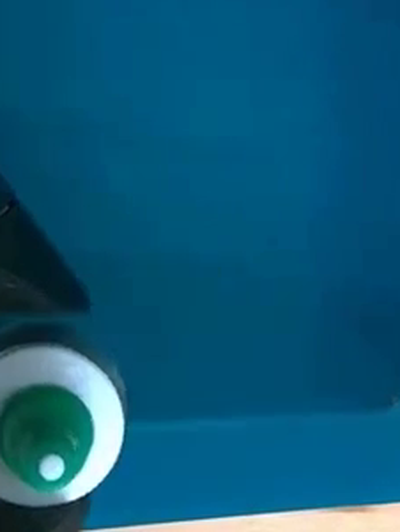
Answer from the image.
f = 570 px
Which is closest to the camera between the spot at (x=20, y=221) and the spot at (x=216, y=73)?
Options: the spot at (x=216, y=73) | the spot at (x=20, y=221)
the spot at (x=20, y=221)
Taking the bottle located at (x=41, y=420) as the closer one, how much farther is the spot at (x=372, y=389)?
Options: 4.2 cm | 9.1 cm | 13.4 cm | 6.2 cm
13.4 cm
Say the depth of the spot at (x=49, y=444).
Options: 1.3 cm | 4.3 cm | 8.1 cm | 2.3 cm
8.1 cm
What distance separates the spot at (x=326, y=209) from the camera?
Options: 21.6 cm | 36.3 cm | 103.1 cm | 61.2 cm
21.6 cm
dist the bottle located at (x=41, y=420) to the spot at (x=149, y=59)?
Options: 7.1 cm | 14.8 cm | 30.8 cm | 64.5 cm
14.8 cm
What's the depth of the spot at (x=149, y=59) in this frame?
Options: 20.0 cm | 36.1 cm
20.0 cm
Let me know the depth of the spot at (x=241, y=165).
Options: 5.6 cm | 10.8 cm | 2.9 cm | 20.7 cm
20.7 cm
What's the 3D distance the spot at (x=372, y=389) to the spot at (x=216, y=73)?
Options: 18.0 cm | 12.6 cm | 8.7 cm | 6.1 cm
12.6 cm
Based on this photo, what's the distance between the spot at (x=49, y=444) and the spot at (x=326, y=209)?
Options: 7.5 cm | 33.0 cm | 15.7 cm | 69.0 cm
15.7 cm
